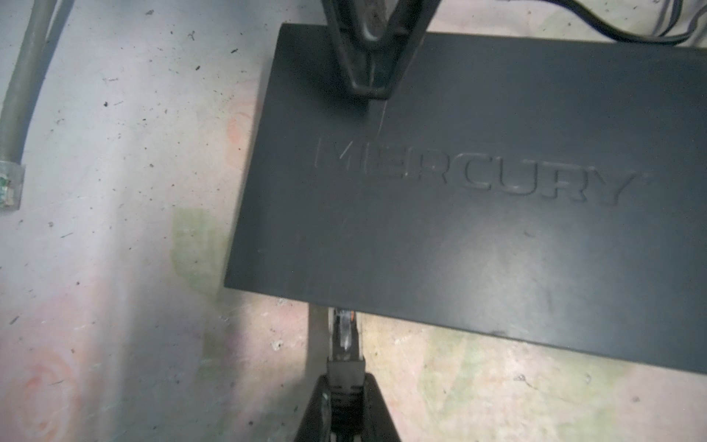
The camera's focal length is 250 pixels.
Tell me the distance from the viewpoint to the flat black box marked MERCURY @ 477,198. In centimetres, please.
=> approx. 9.7 centimetres
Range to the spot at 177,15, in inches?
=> approx. 5.6 inches
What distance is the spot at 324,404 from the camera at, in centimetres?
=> approx. 7.9 centimetres
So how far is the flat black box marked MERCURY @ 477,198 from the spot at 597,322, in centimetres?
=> approx. 5.4 centimetres
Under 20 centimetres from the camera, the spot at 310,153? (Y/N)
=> Y
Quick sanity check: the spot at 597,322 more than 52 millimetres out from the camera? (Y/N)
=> Y
